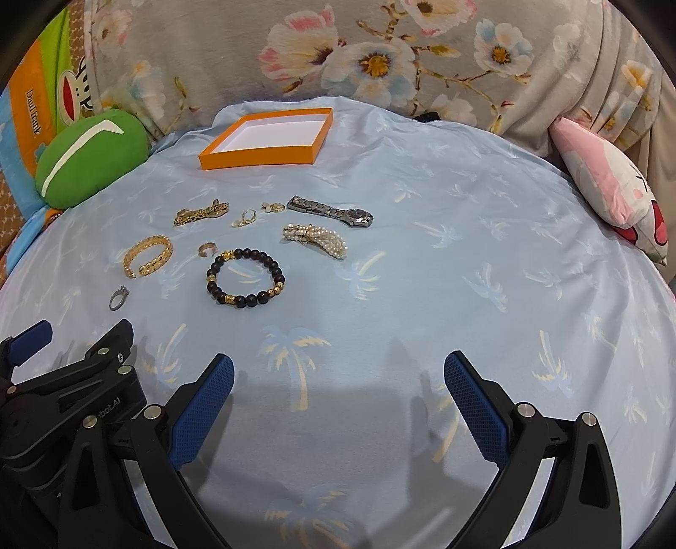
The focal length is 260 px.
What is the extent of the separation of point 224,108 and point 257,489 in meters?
0.670

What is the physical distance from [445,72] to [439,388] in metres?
0.650

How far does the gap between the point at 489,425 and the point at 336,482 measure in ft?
0.250

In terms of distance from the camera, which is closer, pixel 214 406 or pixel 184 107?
pixel 214 406

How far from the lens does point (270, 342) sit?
0.154 meters

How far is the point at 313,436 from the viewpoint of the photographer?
115mm

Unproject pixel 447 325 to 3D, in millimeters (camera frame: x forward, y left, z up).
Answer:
(164, -72, -28)

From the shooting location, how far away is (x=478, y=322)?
0.166m

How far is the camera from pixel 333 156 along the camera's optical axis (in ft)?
1.280

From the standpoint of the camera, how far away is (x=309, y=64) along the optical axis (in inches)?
16.90

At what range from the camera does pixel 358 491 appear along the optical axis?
0.095 metres

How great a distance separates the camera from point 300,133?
45.0 cm

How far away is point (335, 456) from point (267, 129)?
0.576m

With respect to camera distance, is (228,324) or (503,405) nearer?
(503,405)

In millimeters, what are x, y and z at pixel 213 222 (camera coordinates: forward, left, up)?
(254, 135, 66)

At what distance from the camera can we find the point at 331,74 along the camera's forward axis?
0.454 m

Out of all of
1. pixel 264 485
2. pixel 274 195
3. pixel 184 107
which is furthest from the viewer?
pixel 184 107
